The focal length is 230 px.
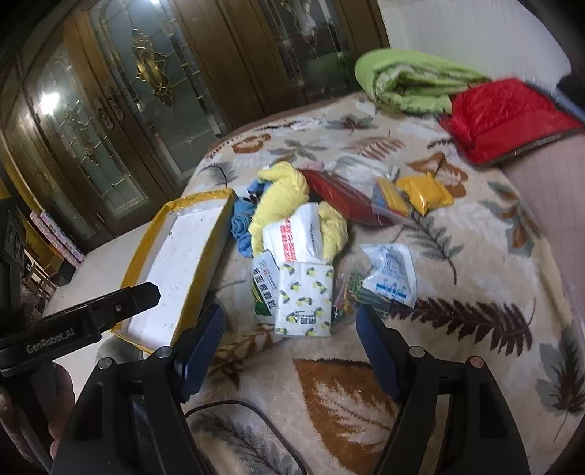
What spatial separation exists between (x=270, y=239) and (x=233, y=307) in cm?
9.9

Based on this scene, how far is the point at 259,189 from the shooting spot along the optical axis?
15.62 inches

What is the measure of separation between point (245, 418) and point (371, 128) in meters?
0.61

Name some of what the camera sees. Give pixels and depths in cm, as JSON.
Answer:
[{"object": "lemon-print tissue pack", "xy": [305, 300], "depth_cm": 20.7}]

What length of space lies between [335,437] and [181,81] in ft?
4.66

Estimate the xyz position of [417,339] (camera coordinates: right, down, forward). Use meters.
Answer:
(0.126, 0.091, 0.184)

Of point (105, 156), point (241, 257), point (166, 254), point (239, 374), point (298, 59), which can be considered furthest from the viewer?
point (105, 156)

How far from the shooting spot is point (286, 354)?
21.8cm

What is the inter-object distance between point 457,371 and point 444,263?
0.20 m

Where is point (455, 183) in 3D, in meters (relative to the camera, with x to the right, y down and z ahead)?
(0.280, -0.107, 0.296)

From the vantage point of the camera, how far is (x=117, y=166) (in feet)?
3.80

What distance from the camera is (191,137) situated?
111.9 cm

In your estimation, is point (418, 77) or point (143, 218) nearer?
point (418, 77)

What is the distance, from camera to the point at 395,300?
216 millimetres

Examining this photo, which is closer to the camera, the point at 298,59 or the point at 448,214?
the point at 448,214

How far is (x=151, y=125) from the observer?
39.93 inches

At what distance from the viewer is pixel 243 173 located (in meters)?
0.48

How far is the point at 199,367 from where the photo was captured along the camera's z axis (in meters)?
0.08
